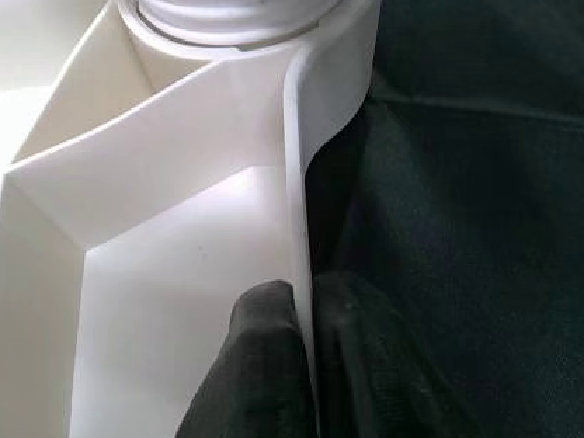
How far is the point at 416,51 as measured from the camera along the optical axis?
15.6 cm

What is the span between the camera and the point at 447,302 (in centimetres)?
12.0

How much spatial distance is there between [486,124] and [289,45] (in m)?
0.058

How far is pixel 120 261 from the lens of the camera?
136mm

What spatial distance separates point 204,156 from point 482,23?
0.083m

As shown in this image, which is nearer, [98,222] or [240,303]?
[240,303]

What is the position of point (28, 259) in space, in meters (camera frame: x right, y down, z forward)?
(-0.056, 0.008, 0.118)

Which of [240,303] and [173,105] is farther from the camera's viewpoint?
[173,105]

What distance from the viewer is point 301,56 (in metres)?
0.110

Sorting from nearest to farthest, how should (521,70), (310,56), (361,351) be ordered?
(361,351), (310,56), (521,70)

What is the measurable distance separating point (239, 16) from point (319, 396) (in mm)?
69

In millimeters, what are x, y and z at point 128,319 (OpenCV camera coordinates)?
(-37, 23, 128)

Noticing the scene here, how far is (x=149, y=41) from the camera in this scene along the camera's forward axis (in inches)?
4.72

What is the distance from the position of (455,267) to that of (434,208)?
0.61 inches

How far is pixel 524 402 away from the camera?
10.6 cm

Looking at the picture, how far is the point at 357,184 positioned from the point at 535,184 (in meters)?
0.039

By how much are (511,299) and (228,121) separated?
7.0 centimetres

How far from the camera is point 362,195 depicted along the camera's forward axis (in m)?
0.138

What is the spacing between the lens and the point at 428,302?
12.0 cm

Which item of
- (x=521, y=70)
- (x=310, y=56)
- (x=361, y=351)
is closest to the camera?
(x=361, y=351)

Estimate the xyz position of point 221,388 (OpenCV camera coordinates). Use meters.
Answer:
(-0.008, 0.020, 0.065)

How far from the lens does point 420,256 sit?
0.414 feet

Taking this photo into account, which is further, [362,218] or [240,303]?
[362,218]
